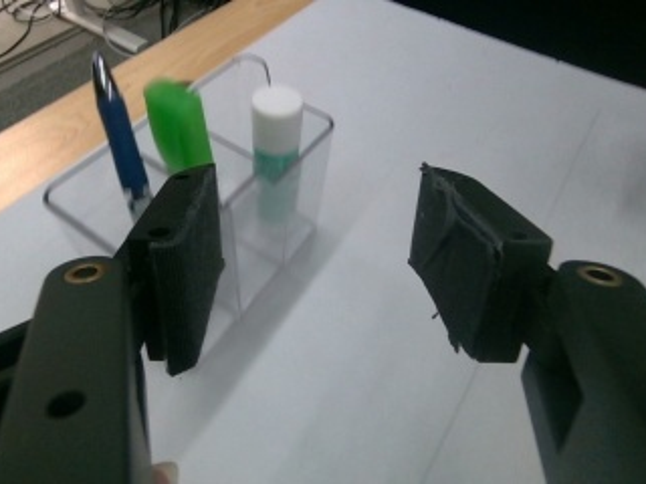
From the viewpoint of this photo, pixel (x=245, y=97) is 9.5in away.
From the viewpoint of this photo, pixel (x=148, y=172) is 7.3in away.
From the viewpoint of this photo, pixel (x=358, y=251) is 11.2in away.
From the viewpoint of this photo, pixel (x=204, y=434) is 8.2in away.
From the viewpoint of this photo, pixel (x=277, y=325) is 9.7in away.
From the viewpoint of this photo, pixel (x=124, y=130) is 6.7in away.
